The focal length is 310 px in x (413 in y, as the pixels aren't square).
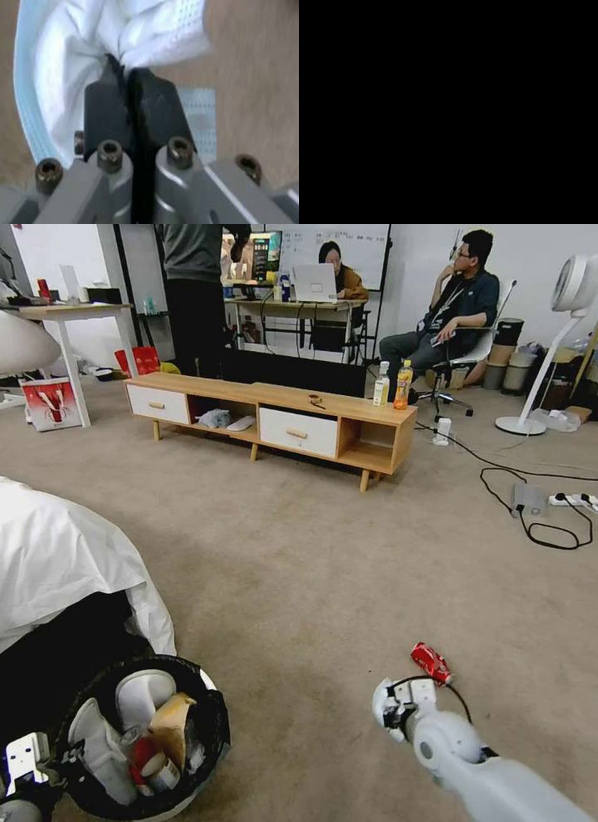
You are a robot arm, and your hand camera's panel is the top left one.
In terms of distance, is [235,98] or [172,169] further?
[235,98]

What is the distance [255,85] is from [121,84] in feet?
0.638

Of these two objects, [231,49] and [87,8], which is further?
[231,49]

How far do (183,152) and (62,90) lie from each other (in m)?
0.063

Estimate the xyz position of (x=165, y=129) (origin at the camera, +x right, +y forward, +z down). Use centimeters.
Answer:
(0.5, 10.6, 0.4)

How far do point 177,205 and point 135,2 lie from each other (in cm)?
6.9

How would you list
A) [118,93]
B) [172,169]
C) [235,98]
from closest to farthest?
[172,169] → [118,93] → [235,98]

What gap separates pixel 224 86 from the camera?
284 millimetres

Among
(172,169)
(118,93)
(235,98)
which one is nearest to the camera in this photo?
(172,169)

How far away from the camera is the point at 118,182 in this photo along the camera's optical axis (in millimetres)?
89

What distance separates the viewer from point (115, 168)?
91mm

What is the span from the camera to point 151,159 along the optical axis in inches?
3.94

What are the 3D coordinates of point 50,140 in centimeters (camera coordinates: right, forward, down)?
(-4.7, 14.1, 1.0)

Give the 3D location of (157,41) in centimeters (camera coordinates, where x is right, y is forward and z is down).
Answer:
(0.3, 12.9, -2.2)

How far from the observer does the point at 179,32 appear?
0.421 feet

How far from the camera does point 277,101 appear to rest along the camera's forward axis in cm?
29.0

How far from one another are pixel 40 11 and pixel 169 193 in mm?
88

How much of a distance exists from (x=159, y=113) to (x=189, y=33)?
0.033 meters

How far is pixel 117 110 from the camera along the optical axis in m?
0.111

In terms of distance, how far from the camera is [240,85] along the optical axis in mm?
287

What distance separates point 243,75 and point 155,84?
0.184 meters

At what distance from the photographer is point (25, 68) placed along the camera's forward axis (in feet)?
0.463
